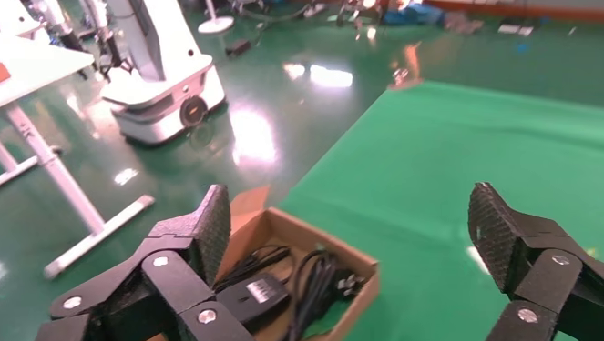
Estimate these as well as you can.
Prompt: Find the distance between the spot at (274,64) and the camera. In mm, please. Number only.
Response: 2937

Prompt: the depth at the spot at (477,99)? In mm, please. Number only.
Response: 726

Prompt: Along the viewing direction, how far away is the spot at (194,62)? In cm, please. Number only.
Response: 231.2

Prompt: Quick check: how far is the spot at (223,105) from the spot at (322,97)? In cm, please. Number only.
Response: 63.7

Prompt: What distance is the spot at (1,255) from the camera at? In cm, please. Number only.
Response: 181.4

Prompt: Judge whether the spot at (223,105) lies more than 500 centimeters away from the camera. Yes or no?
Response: no

